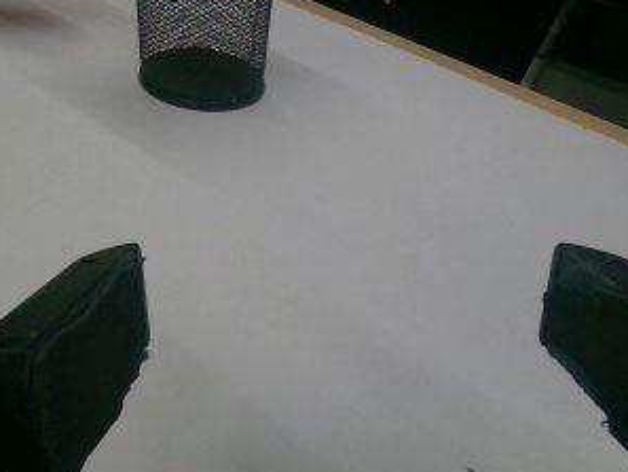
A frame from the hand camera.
[request] Say the depth of the spot at pixel [223, 123]. Use mm. Digits only.
[reply] 276
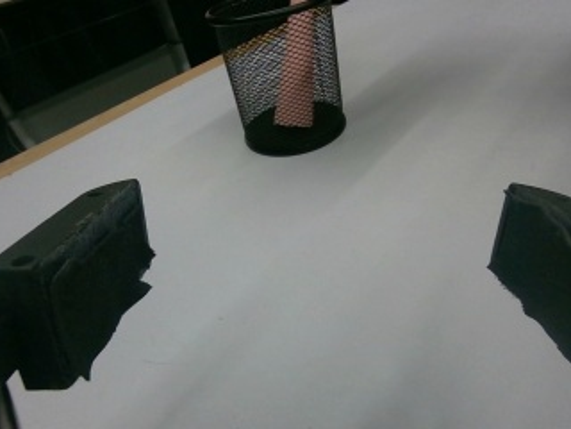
[request] Say the depth of the pink handle @ [297, 72]. Use mm. Digits only.
[reply] 258
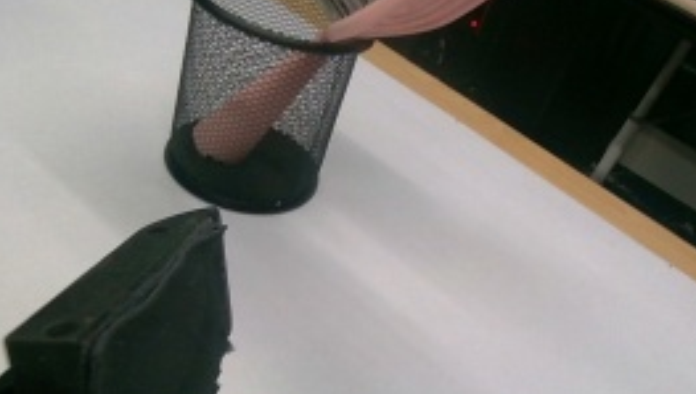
[request] Say the depth of the spot at pixel [9, 1]. Use mm. Digits only.
[reply] 404
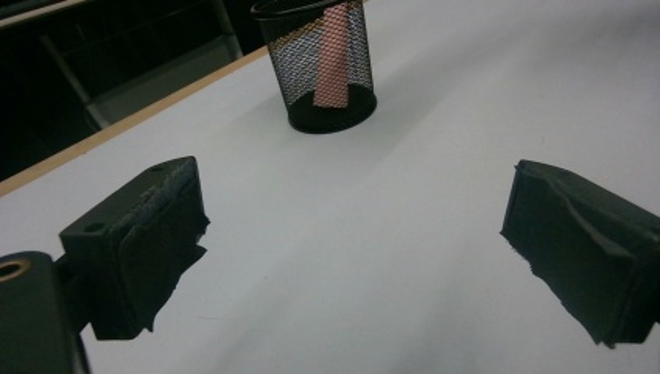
[request] Say the depth of the spot at pixel [428, 332]. Use mm. Digits only.
[reply] 146
